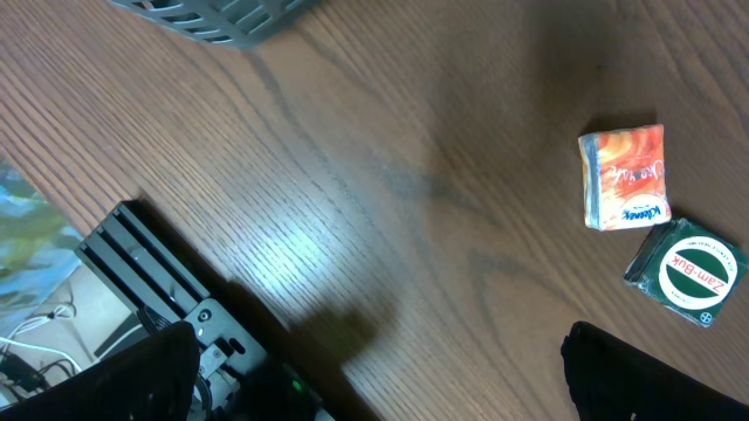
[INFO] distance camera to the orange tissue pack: 11 inches
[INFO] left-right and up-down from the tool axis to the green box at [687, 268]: Right by 9 inches / down by 4 inches
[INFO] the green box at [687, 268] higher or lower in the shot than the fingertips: Higher
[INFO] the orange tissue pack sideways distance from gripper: Right by 7 inches
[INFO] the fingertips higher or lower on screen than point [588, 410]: Higher
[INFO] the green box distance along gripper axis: 6 inches
